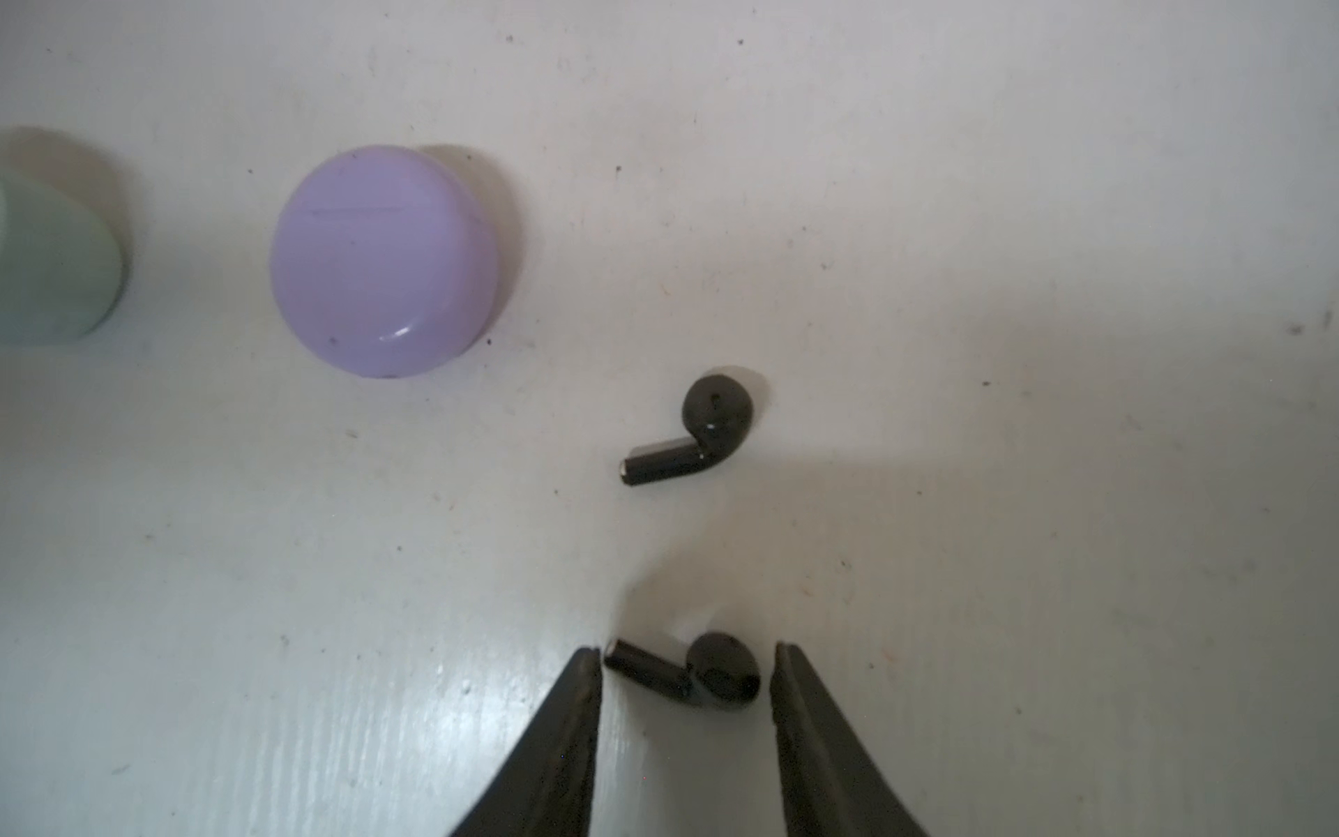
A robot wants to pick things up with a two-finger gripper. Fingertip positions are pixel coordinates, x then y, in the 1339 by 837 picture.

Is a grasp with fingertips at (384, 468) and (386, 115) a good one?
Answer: Yes

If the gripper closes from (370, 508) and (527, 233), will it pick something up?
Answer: No

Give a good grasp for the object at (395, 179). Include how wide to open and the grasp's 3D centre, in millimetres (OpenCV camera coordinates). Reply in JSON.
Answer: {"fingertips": [[335, 414], [490, 151]], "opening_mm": 70, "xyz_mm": [-66, -29, 113]}

